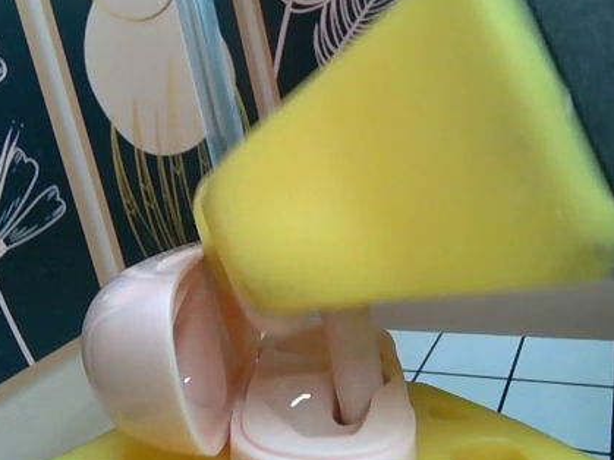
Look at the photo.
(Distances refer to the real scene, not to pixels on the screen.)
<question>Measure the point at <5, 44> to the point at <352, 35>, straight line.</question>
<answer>0.408 meters.</answer>
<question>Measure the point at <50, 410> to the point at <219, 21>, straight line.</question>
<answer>0.558 meters.</answer>
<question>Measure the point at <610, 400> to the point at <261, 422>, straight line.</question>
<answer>0.574 meters.</answer>
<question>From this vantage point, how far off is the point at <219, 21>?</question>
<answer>0.835 meters.</answer>
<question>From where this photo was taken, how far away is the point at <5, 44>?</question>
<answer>0.600 meters.</answer>
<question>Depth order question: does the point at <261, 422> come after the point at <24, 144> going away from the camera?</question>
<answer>Nope.</answer>
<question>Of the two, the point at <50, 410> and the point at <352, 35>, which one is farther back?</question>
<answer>The point at <352, 35>.</answer>
